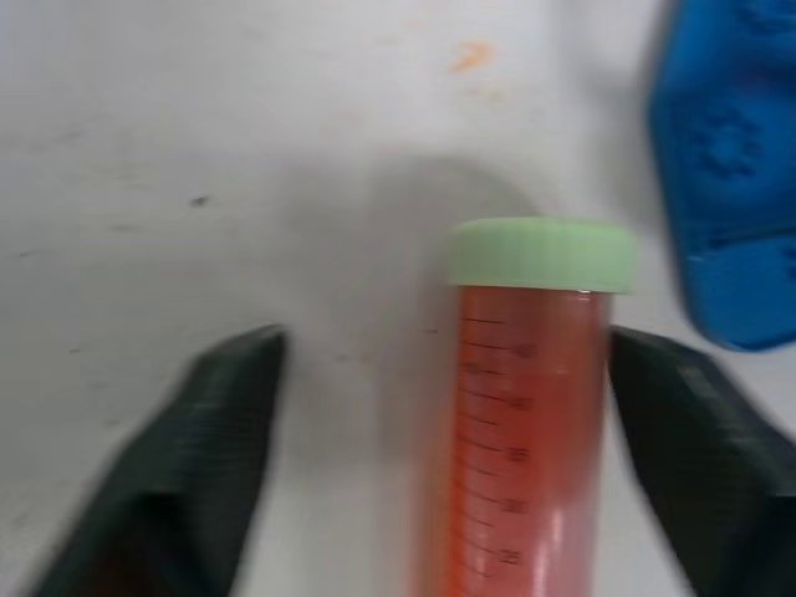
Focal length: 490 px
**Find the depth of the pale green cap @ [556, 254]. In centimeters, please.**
~8.6 centimeters.

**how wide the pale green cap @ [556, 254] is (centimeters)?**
~1.2 centimeters.

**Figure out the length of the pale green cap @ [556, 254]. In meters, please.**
~0.035 meters.

